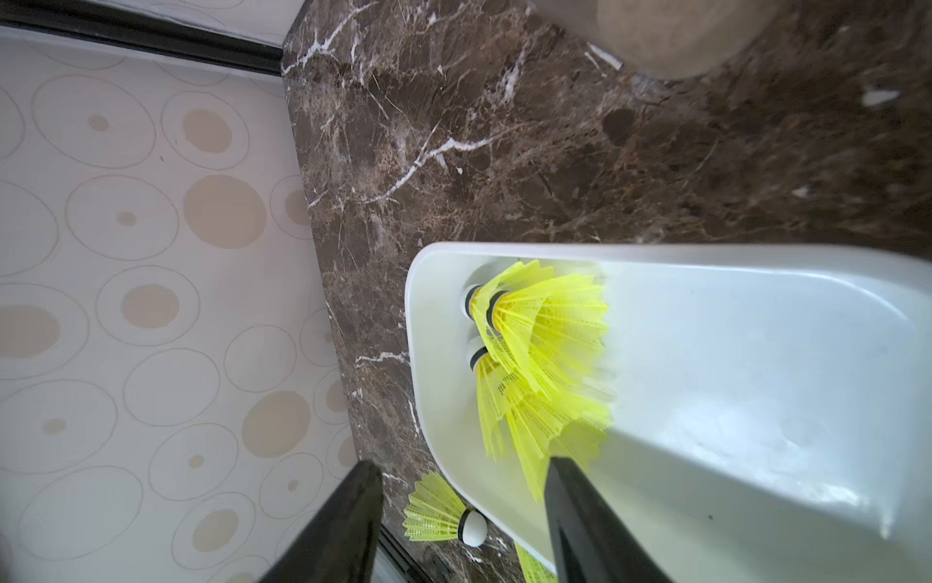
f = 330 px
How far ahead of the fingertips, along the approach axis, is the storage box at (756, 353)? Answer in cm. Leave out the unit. 5.6
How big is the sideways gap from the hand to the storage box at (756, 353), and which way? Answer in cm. right 12.8
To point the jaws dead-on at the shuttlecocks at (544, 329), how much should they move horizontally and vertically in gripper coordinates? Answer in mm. right 48 and down 22
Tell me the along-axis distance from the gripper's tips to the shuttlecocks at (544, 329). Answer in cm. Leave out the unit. 10.8
